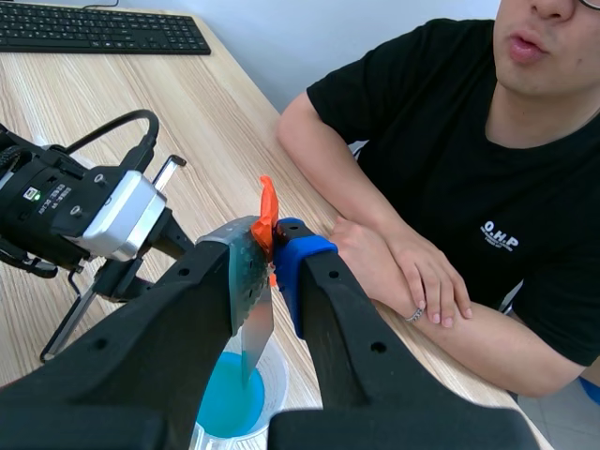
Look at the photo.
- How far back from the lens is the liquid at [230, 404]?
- 357 mm
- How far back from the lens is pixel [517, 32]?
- 360 mm
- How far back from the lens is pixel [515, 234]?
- 524 mm
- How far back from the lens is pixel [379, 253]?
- 484 mm
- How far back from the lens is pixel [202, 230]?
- 485 mm
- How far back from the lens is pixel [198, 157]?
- 561 mm
